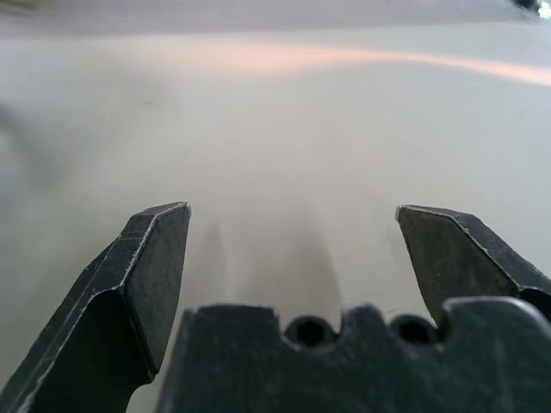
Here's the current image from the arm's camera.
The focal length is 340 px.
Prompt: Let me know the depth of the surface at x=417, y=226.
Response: I'd estimate 91 millimeters.

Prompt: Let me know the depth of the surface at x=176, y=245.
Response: I'd estimate 89 millimeters.

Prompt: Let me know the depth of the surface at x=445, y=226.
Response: I'd estimate 77 millimeters.

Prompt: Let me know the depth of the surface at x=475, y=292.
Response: I'd estimate 68 millimeters.

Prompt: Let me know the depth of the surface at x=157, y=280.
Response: I'd estimate 72 millimeters.

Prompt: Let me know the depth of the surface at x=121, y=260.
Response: I'd estimate 63 millimeters.

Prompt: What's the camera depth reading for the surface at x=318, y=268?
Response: It's roughly 121 millimeters from the lens.

